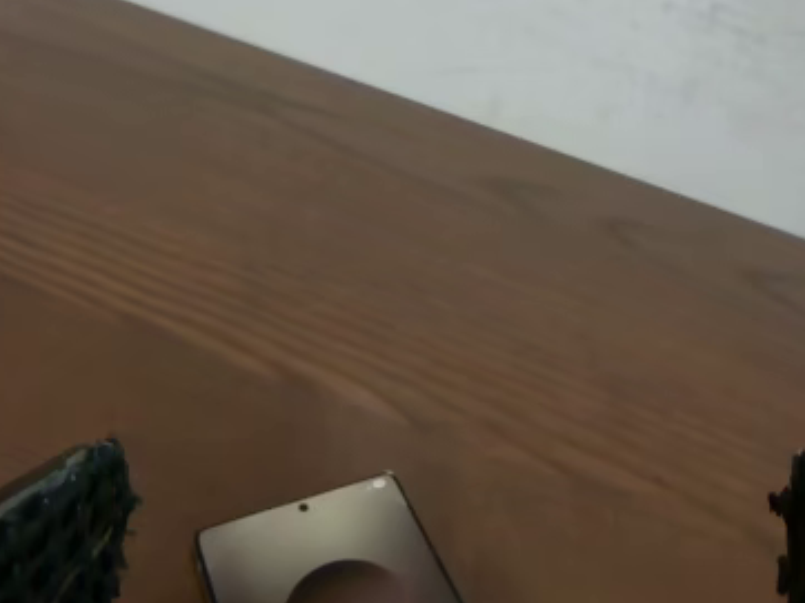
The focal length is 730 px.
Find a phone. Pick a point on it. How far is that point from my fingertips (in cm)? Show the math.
Where the fingertips would meet: pixel (465, 490), depth ≈ 9.5 cm
Phone: pixel (321, 566), depth ≈ 24.2 cm
Ahead = object depth - fingertip depth = 24.2 - 9.5 = 14.7 cm
Right of the fingertips ≈ -5.0 cm
Down from the fingertips ≈ 7.7 cm
Total distance = √(ahead² + right² + down²) = √(14.7² + (-5.0)² + 7.7²) = 17.3 cm
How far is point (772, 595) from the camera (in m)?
0.301
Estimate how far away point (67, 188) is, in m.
0.385
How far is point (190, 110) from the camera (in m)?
0.491
